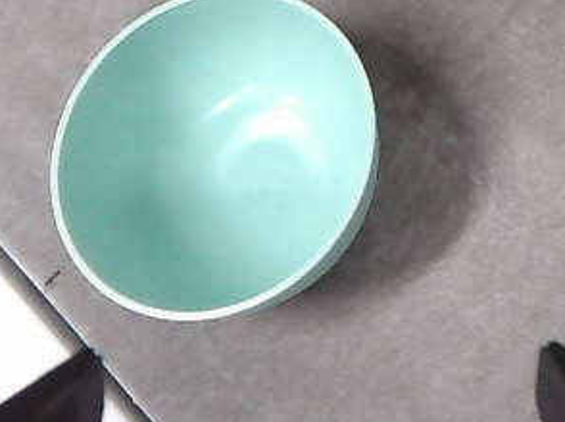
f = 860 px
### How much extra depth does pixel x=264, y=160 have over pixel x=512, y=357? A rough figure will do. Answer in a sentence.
Pixel x=264, y=160 is farther from the camera than pixel x=512, y=357 by 5 centimetres.

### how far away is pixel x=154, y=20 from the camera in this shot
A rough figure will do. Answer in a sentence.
The camera is separated from pixel x=154, y=20 by 32 centimetres.

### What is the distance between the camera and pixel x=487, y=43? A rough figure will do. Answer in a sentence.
From the viewpoint of this photo, pixel x=487, y=43 is 33 centimetres away.

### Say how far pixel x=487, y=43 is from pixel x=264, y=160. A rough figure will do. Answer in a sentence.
The straight-line distance between pixel x=487, y=43 and pixel x=264, y=160 is 10 centimetres.

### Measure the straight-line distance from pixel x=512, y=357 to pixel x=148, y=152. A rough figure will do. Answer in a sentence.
Taking depth into account, pixel x=512, y=357 and pixel x=148, y=152 are 16 centimetres apart.

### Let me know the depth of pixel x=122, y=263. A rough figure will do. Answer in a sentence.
The distance between the camera and pixel x=122, y=263 comes out to 31 centimetres.

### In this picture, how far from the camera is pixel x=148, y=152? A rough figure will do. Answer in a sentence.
The camera is separated from pixel x=148, y=152 by 34 centimetres.

